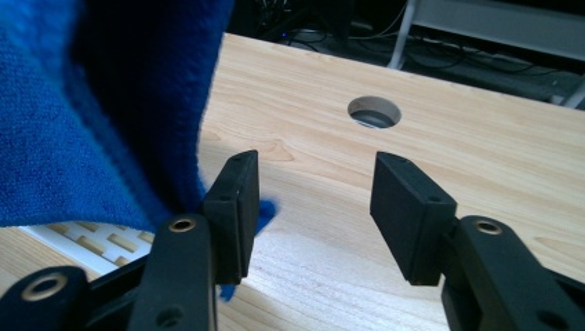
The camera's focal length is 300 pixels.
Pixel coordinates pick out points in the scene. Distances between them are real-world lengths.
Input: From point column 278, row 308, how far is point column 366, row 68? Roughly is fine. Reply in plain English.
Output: Approximately 27 centimetres.
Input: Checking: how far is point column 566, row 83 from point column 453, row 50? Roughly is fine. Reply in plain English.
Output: Looks like 55 centimetres.
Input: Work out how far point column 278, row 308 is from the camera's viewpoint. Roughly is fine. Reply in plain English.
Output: It's 16 centimetres away.
